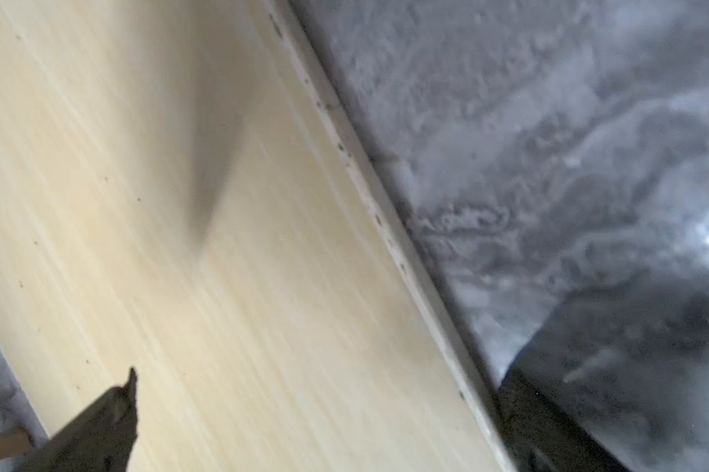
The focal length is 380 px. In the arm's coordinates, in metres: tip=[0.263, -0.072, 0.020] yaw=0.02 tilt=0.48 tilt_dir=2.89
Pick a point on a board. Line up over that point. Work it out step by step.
Board: pixel (90, 79)
Spot straight below the gripper: (353, 361)
Offset right in the image ≈ -0.097 m
Offset up in the image ≈ 0.071 m
Image right, in the arm's axes = (cos(yaw), sin(yaw)) = (cos(0.02), sin(0.02)) = (1.000, 0.020)
Image up, in the arm's axes = (-sin(yaw), cos(yaw)) = (-0.020, 1.000)
Move = offset right × image right + offset up × image up = -0.097 × (1.000, 0.020) + 0.071 × (-0.020, 1.000) = (-0.098, 0.069) m
New position = tip + move = (0.263, -0.072) + (-0.098, 0.069) = (0.165, -0.003) m
Distance to move = √((-0.098)² + 0.069²) = 0.120 m
Lined up before the move (within 0.02 m)? 0.120 ≥ 0.02, so no
